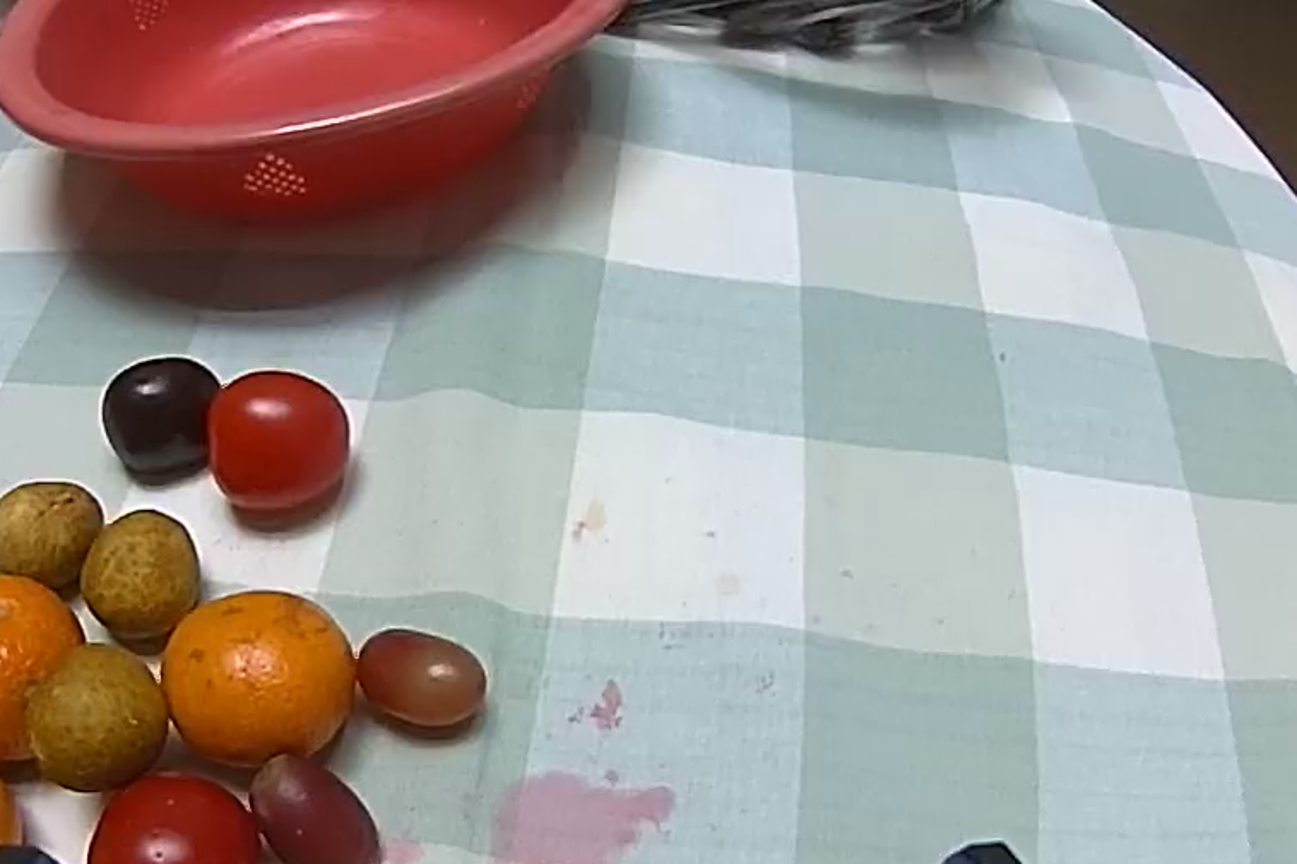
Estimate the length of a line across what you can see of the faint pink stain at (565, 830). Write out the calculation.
True size ~ 2.7 cm
Edge pixels: (496, 822), (637, 840)
Size in the image = sqrt((637 - 496)**2 + (840 - 822)**2) = 142 px
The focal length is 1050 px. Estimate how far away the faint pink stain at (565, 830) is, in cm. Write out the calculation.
Distance = focal length * true size / size in the image = 1050 * 2.7 / 142 = 20.0 cm
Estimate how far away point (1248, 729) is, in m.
0.19
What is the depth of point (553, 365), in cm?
25.6
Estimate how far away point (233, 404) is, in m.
0.22
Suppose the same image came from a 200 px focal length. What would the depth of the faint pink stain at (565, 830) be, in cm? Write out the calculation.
Distance = focal length * true size / size in the image = 200 * 2.7 / 142 = 3.8 cm
